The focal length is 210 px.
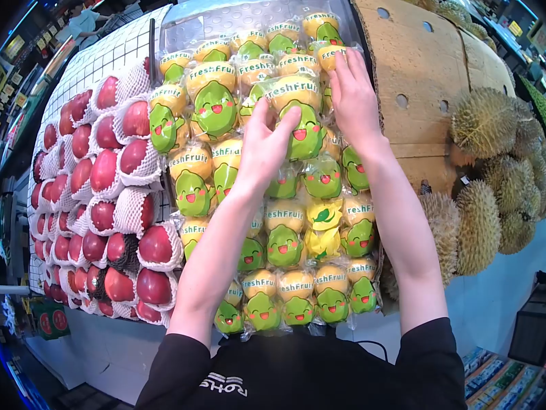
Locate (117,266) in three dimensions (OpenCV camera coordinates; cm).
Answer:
(-33.4, 12.9, 34.5)

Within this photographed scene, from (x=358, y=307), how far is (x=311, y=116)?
361 millimetres

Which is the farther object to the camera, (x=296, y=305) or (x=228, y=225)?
(x=296, y=305)

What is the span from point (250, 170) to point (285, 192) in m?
0.128

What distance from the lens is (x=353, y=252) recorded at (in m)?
0.369

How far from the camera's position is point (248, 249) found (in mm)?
363

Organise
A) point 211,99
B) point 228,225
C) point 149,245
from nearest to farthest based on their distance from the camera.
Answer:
point 228,225, point 211,99, point 149,245

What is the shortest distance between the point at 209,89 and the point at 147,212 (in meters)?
0.260

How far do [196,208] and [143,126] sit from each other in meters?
0.195

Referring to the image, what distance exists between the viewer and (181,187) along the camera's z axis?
33.5cm

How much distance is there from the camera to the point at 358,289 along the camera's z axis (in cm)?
36.8

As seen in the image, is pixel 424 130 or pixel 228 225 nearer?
pixel 228 225

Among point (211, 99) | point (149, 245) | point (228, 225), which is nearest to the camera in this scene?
point (228, 225)

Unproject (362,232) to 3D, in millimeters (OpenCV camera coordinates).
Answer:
(162, 50, 355)

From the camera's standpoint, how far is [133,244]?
0.368m

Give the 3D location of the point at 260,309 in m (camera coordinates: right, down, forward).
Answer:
(-0.025, 0.195, 0.361)

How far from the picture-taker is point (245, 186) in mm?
251

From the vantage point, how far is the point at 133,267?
0.356 m

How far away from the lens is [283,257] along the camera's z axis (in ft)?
1.211

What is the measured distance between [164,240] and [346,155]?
0.365 metres

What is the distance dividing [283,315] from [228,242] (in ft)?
0.737

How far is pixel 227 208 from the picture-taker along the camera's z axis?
253 mm
